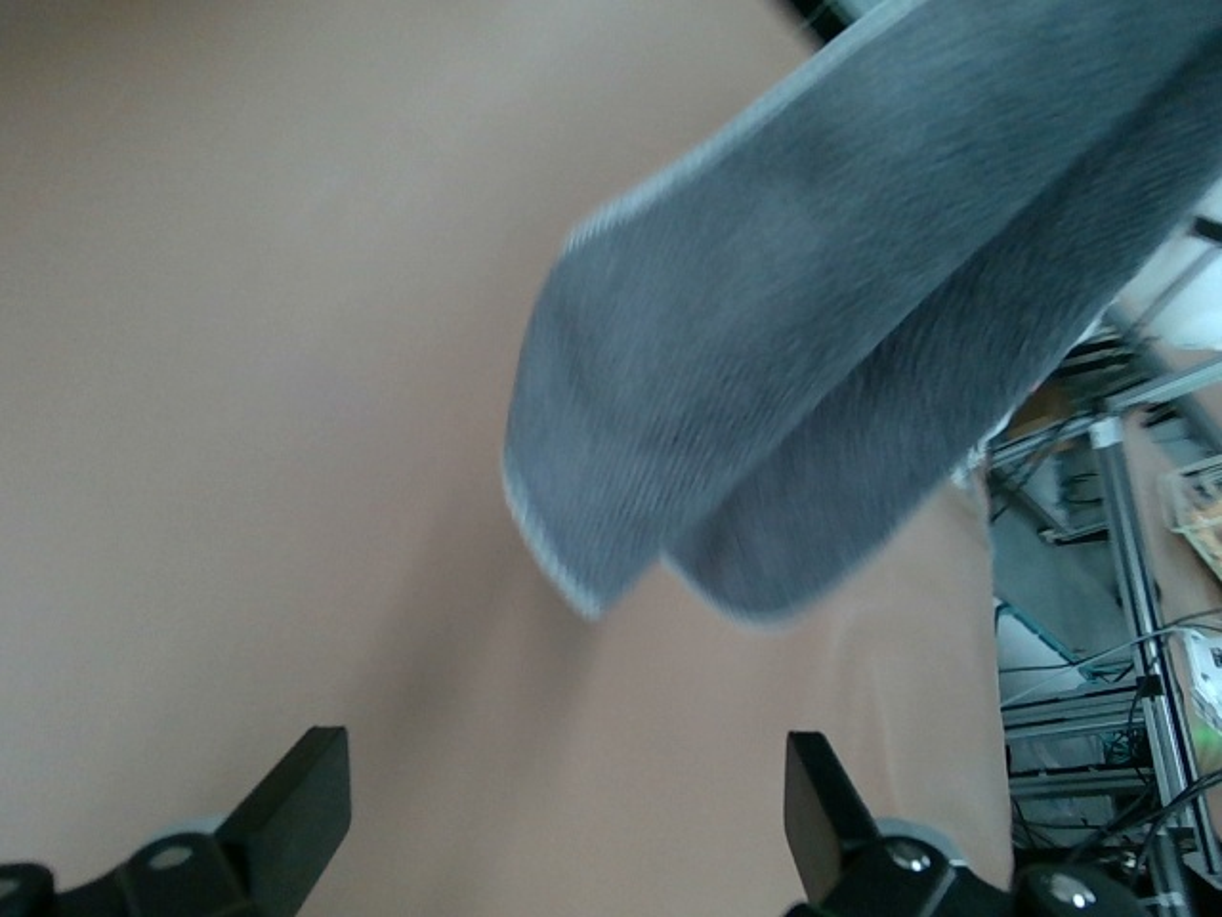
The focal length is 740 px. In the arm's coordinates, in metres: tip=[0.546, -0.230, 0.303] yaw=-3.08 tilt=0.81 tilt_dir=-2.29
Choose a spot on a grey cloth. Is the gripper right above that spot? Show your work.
Grey cloth: at (774, 342)
Where the gripper would land: (253, 796)
Error right in the image ≈ 0.062 m
Error up in the image ≈ 0.120 m
Image right, in the arm's axes = (cos(yaw), sin(yaw)) = (cos(-3.08), sin(-3.08)) = (-0.998, -0.062)
Image up, in the arm's axes = (-sin(yaw), cos(yaw)) = (0.062, -0.998)
Move = error right * image right + error up * image up = 0.062 * (-0.998, -0.062) + 0.120 * (0.062, -0.998) = (-0.054, -0.124) m
Goal = tip + move = (0.546, -0.230) + (-0.054, -0.124) = (0.492, -0.354) m
Length of the move = sqrt((-0.054)^2 + (-0.124)^2) = 0.135 m
Lined up (within 0.02 m)? 0.135 >= 0.02, so no
